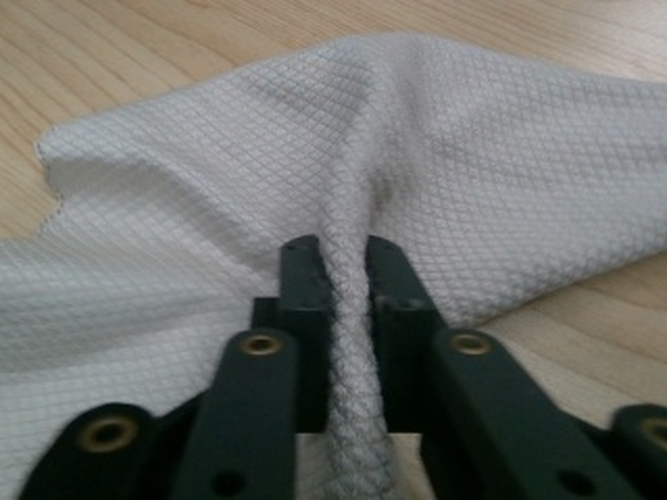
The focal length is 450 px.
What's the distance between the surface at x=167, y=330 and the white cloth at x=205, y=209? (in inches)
1.1

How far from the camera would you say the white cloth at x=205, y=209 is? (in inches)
3.9

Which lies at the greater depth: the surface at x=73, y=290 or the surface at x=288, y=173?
surface at x=288, y=173

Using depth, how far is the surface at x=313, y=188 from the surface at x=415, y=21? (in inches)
3.6

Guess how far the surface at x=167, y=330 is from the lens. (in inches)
3.7

